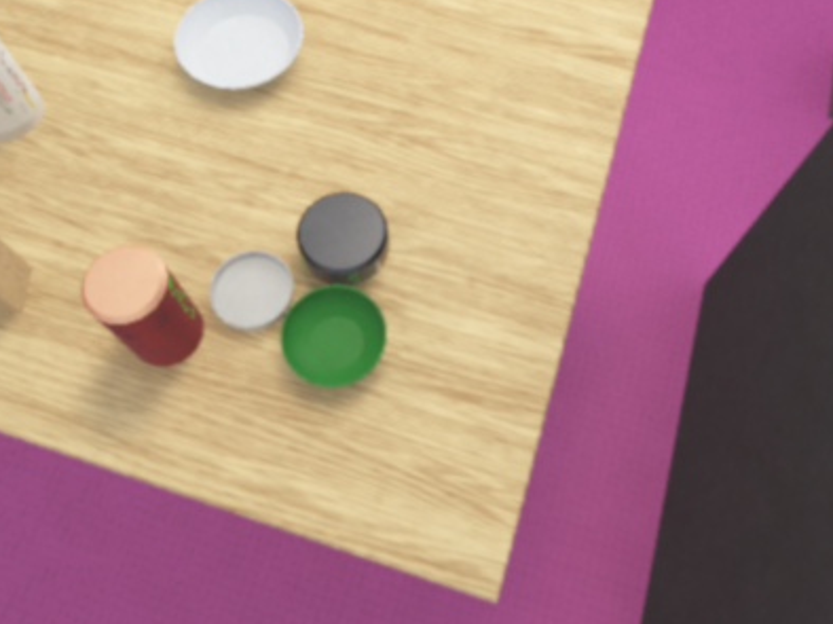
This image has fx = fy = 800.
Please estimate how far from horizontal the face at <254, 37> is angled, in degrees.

0 deg.

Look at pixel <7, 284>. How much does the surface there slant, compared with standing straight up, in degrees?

0 deg.

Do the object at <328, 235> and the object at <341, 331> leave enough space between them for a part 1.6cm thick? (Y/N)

N.

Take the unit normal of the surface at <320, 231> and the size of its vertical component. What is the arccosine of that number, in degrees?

0 deg.

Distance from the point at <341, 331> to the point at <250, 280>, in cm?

10.0cm.

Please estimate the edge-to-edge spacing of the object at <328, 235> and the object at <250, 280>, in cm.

1.5cm.

